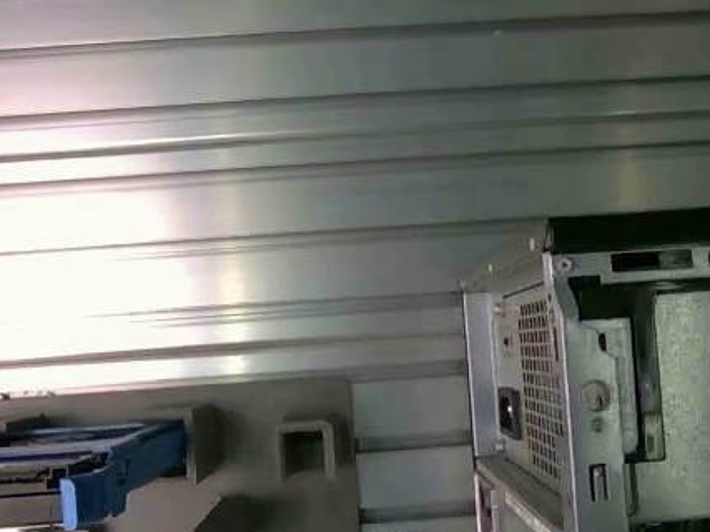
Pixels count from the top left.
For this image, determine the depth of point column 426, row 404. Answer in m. 0.365 meters.
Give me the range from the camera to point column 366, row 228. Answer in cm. 37.8 centimeters.
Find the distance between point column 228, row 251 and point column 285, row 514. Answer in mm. 150 millimeters.
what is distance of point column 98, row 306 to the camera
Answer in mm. 372 millimeters.
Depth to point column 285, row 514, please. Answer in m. 0.353 meters.
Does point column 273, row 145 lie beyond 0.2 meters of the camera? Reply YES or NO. YES.
